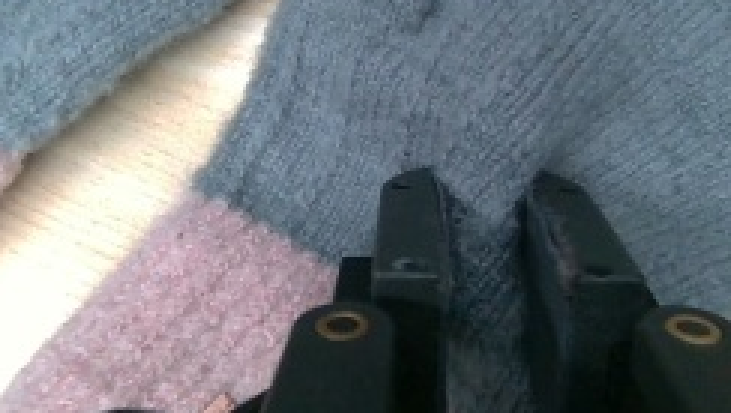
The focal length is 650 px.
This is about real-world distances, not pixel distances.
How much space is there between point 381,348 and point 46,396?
2.09 inches

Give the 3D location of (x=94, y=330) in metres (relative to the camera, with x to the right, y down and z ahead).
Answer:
(-0.036, 0.017, 0.091)

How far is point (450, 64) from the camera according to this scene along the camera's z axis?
0.308ft

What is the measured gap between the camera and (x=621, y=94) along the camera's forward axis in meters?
0.095

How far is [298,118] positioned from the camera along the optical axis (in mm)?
97

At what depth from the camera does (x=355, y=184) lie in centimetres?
9.5

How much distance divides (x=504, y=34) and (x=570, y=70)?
11 mm

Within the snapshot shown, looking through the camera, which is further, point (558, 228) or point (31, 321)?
point (31, 321)

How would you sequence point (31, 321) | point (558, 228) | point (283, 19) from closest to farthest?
point (558, 228) → point (283, 19) → point (31, 321)

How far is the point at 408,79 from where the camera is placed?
0.310 ft

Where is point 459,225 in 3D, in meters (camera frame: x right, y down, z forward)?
(0.014, 0.003, 0.092)

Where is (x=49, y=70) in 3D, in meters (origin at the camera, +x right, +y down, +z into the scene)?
(-0.053, -0.023, 0.112)

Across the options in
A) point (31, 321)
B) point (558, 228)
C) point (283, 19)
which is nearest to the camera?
point (558, 228)

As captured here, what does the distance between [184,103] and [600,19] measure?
75 millimetres

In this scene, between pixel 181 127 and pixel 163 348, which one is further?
pixel 181 127

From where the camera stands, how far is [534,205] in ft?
0.282

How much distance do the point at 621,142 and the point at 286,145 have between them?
5.0 cm

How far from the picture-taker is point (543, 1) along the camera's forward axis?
0.309ft

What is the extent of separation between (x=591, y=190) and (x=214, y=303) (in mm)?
56

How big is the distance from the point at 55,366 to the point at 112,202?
0.037 m

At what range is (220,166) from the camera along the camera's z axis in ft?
0.319

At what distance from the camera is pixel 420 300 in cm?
7.0

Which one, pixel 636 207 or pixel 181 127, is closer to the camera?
pixel 636 207
